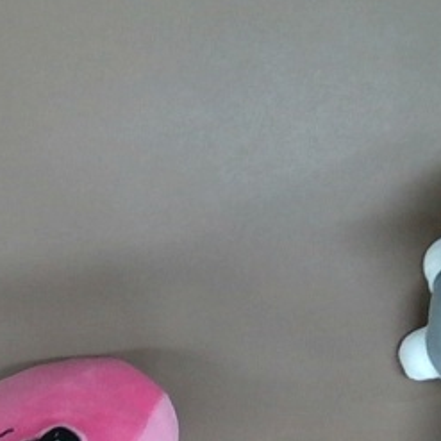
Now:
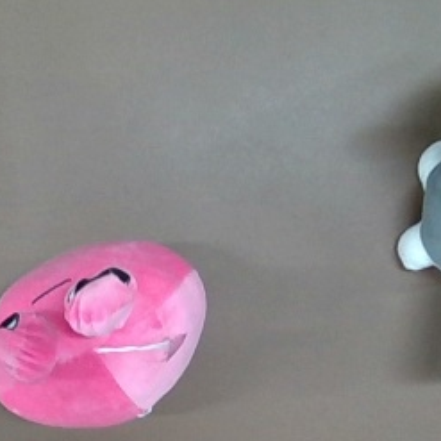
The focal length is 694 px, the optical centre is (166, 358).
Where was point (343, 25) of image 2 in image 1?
[337, 100]
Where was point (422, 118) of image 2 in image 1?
[429, 205]
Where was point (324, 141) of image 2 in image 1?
[314, 234]
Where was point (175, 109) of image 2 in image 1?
[141, 198]
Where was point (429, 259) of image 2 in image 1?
[436, 373]
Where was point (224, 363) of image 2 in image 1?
out of view
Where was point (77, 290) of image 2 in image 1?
out of view
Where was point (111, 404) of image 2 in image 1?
out of view
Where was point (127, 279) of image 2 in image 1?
out of view
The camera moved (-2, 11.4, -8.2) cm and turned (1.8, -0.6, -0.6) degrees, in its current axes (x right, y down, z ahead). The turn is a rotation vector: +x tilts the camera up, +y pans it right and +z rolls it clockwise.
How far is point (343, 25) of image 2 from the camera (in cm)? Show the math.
Match in image 1: (337, 100)
Lens distortion: small
Without the rotation = (337, 100) rotated by (-1.8, 0.6, 0.6) degrees = (345, 126)
Parallax in y = 126 - 25 = 101 px
Pixels from centre = 126 - 358 = -232 px
Depth = (focal length * move down - pixels from centre * move ahead) / parallax = (694 * 11.4 - (-232) * (-8.2)) / 101 = (7911.6 - 1902.4) / 101 = 6009.2 / 101 = 59.5 cm
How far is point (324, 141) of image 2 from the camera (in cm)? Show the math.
Match in image 1: (314, 234)
Lens distortion: small
Without the rotation = (314, 234) rotated by (-1.8, 0.6, 0.6) degrees = (322, 258)
Parallax in y = 258 - 141 = 117 px
Pixels from centre = 258 - 358 = -100 px
Depth = (focal length * move down - pixels from centre * move ahead) / parallax = (694 * 11.4 - (-100) * (-8.2)) / 117 = (7911.6 - 820) / 117 = 7091.6 / 117 = 60.6 cm
